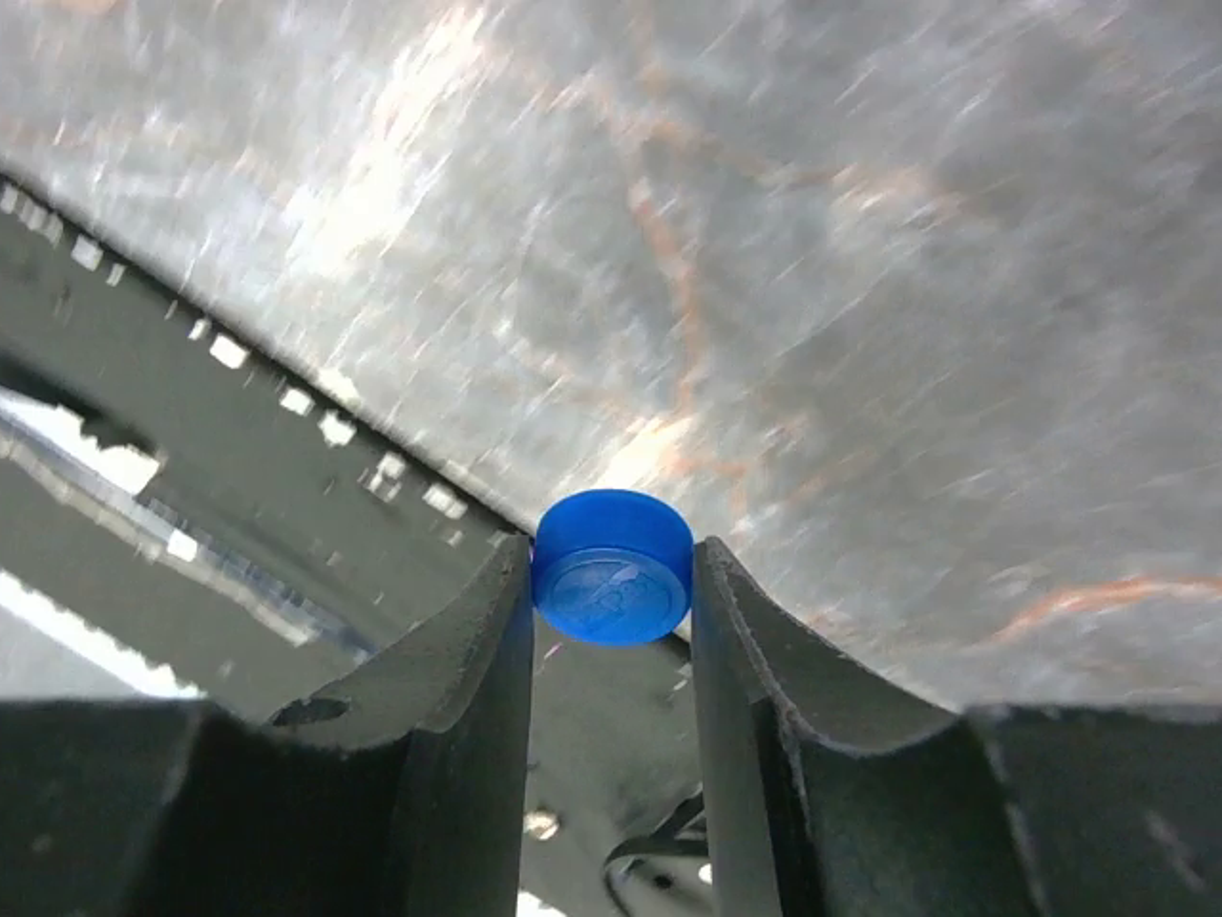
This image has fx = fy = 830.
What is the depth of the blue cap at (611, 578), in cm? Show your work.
Physical span ≈ 2.7 cm
Edges: (611, 490), (611, 644)
Apparent span = 644 - 490 = 154 px
Depth = focal length · physical span / apparent span = 830 · 2.7 / 154 = 14.6 cm
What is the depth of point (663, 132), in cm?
17.2
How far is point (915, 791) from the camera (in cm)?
3.7
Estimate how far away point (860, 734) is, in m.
0.07
